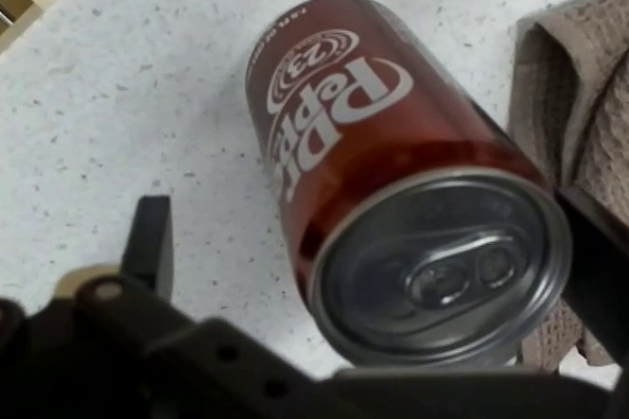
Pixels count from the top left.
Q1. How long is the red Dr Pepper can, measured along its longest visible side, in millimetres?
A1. ~106 millimetres

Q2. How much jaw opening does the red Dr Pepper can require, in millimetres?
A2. ~52 millimetres

